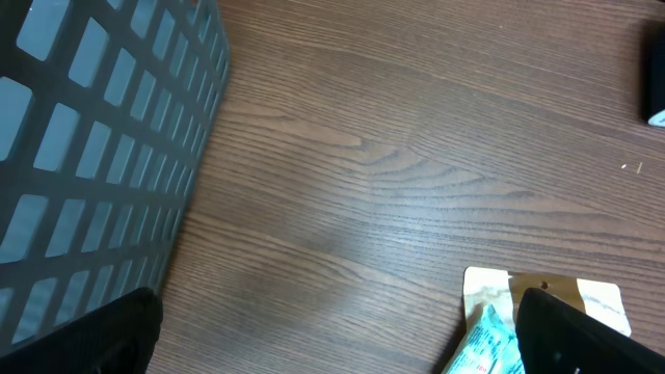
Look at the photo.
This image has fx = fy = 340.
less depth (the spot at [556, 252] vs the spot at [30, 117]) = The spot at [30, 117]
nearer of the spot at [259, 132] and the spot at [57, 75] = The spot at [57, 75]
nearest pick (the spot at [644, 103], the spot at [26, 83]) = The spot at [26, 83]
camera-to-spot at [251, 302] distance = 0.33 m
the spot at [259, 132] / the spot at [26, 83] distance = 0.23 m
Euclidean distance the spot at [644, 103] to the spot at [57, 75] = 0.51 m
